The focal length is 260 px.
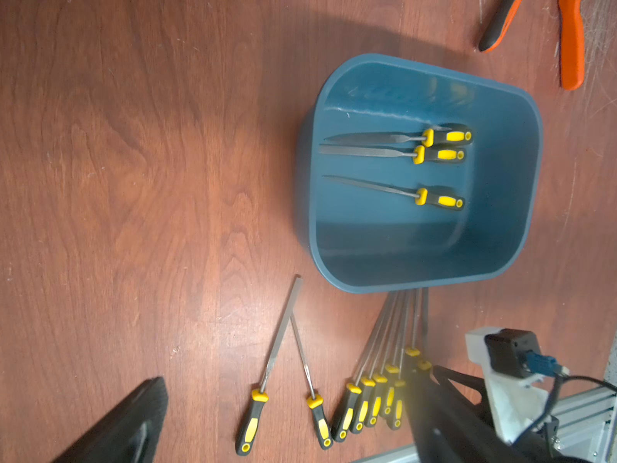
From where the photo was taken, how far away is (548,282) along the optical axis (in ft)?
1.444

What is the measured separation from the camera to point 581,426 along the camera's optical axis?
1.775 feet

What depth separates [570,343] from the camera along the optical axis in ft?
1.614

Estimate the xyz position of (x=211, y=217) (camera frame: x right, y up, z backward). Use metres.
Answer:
(-0.086, 0.012, -0.222)

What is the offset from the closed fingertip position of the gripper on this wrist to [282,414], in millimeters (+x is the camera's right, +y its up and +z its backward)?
(-21, -135, -186)

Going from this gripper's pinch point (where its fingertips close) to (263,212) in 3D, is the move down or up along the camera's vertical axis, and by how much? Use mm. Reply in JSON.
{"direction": "up", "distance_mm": 70}

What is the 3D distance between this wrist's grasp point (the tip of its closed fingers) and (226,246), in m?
0.159

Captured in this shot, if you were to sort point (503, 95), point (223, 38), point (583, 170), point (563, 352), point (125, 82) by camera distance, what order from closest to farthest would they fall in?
1. point (125, 82)
2. point (223, 38)
3. point (503, 95)
4. point (583, 170)
5. point (563, 352)

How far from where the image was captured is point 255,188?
0.770 feet

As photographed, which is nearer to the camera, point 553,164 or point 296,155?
point 296,155

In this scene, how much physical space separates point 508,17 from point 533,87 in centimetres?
10.6

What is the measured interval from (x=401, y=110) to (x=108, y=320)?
0.322m

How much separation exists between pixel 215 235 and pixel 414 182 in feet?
0.720

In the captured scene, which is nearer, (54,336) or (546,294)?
(54,336)

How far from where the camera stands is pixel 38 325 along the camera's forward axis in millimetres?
182

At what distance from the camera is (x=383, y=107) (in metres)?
0.260

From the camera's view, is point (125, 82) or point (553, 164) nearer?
point (125, 82)

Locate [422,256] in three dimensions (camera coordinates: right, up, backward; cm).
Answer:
(12.7, -2.7, -30.4)

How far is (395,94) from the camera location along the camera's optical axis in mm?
240

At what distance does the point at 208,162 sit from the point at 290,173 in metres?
0.074

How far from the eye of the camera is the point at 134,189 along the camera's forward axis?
7.74 inches

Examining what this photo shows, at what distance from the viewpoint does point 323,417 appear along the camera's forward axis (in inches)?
11.30

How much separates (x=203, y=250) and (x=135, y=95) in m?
0.124

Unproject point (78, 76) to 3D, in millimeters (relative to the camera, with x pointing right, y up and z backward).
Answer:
(-165, 104, -175)

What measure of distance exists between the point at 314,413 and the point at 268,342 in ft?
0.320

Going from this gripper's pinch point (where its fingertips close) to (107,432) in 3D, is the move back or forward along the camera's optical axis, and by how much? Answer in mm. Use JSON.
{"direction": "back", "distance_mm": 34}

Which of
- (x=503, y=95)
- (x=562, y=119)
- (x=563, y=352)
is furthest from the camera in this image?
(x=563, y=352)
